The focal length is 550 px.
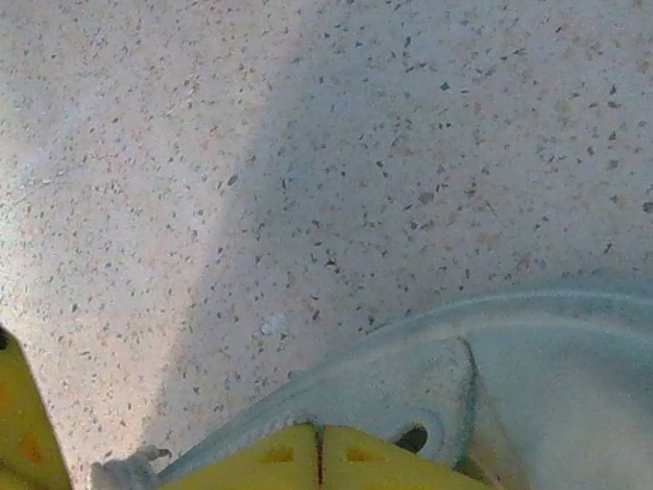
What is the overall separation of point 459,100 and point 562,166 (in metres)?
0.041

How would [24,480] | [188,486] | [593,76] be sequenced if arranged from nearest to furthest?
[188,486]
[24,480]
[593,76]

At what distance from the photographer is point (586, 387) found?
9.8cm

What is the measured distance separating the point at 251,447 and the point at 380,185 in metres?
0.124

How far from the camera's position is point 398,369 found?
0.406 feet

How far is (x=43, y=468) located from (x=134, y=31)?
0.251m

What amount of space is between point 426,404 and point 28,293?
246 millimetres

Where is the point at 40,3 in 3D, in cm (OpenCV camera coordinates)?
(-18.9, -16.0, 35.9)

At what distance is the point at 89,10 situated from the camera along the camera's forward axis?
323 mm

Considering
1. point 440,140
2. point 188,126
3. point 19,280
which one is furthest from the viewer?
point 19,280

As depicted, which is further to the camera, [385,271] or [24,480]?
[385,271]

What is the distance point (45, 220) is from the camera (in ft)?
0.959

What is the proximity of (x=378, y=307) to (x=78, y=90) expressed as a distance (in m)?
0.229

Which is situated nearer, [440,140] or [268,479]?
[268,479]

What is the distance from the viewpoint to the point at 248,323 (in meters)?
0.205

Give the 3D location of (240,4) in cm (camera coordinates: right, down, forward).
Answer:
(-4.0, -11.0, 25.2)

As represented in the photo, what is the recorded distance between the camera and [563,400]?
100 millimetres

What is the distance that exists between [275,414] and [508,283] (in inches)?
2.97

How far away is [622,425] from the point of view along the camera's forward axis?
93mm

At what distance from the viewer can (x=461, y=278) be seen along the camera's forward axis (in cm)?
16.8

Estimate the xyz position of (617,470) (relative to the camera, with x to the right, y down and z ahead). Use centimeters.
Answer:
(4.8, 3.8, 9.1)

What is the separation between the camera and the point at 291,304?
197mm

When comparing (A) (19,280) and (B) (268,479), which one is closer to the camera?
(B) (268,479)
